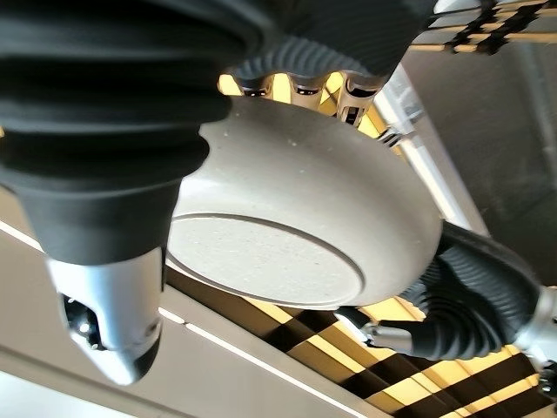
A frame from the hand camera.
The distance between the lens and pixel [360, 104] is 5 in.
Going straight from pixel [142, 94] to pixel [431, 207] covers 6 in.
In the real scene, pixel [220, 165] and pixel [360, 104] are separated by 3 in, point to point.
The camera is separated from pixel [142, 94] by 2 in.
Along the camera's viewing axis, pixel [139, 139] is 2 in out.
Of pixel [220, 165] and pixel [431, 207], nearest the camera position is pixel [220, 165].
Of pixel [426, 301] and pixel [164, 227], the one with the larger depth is pixel [426, 301].
